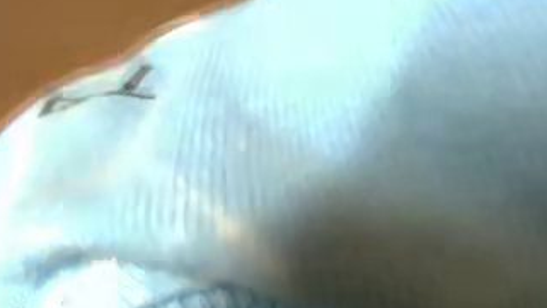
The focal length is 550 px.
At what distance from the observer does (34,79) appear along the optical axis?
1.519ft

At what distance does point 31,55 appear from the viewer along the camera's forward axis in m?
0.464

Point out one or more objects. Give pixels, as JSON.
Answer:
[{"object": "shirt", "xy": [452, 169]}]

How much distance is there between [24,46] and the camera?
45.2cm

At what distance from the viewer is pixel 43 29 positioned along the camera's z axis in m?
0.440

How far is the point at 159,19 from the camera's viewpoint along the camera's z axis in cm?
45.9
